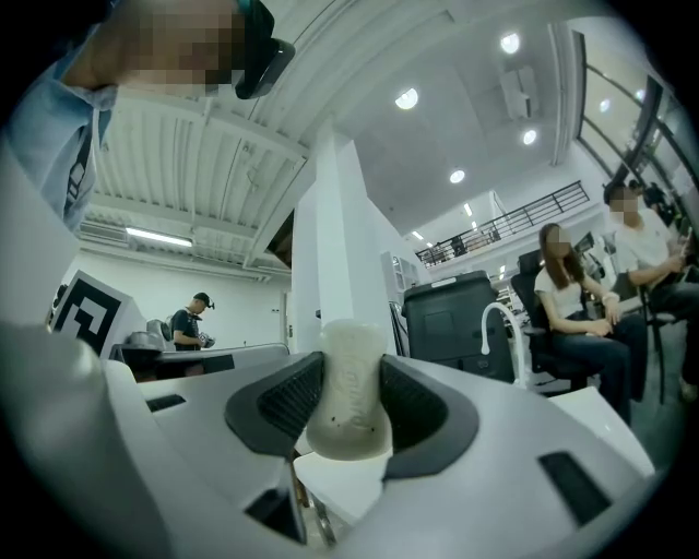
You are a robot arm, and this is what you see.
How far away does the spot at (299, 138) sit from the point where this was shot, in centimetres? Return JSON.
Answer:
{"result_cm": 127.9}
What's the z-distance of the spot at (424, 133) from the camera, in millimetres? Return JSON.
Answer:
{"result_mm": 3186}
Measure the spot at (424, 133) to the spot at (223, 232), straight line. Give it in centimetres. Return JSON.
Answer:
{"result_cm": 492.2}
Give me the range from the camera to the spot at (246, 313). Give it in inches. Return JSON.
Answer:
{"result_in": 132.7}
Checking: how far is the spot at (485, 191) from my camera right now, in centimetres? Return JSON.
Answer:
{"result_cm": 451.9}
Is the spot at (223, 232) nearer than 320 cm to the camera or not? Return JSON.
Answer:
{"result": true}
